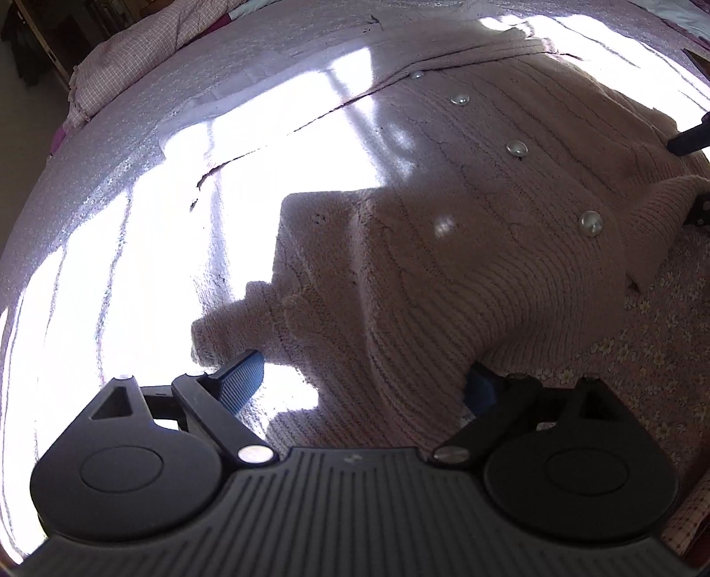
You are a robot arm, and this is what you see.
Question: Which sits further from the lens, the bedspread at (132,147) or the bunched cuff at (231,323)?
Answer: the bedspread

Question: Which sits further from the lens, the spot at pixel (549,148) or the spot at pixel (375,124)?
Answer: the spot at pixel (375,124)

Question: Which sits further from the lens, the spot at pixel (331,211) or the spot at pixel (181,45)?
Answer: the spot at pixel (181,45)

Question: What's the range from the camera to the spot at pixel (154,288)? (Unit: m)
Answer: 0.191 m

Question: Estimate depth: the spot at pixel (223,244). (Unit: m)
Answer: 0.192 m

